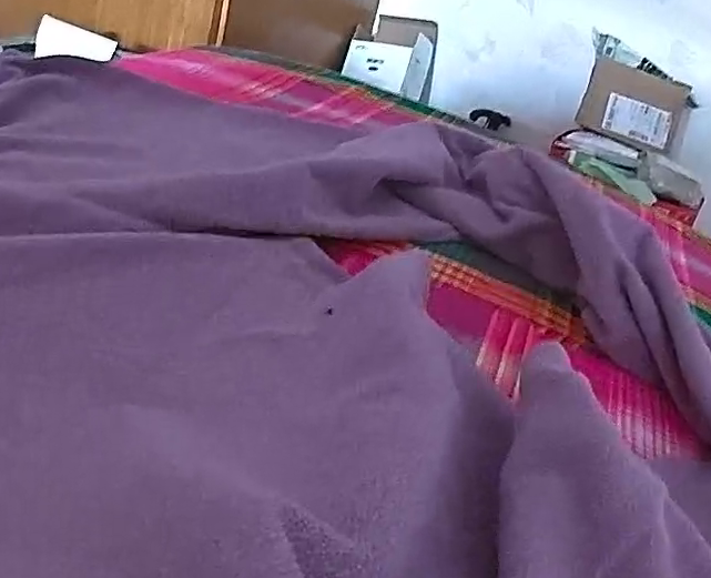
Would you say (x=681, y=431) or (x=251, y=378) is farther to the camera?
(x=681, y=431)

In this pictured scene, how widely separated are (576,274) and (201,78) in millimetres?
363

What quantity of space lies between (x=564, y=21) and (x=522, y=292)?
3.995 ft

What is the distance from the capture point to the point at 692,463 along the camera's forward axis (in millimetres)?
257

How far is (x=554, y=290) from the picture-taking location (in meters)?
0.354

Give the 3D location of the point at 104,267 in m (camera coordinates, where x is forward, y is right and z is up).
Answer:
(0.241, -0.092, 0.011)

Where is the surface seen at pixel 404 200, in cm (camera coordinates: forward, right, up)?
(36.6, 2.6, 4.8)

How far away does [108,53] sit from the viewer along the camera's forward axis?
0.681 meters

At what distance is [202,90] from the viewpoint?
1.701ft

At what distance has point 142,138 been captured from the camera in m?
0.376

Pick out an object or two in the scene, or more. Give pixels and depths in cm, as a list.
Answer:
- purple fleece garment [119,368]: 19.9 cm

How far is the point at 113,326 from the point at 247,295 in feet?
0.178

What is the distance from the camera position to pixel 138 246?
25.3 centimetres

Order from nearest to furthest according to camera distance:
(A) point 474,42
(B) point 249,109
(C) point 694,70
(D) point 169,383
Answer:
(D) point 169,383, (B) point 249,109, (C) point 694,70, (A) point 474,42

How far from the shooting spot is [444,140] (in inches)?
15.91

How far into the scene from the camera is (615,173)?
3.825ft

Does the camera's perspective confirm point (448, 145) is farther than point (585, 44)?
No

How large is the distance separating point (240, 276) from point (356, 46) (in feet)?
4.360
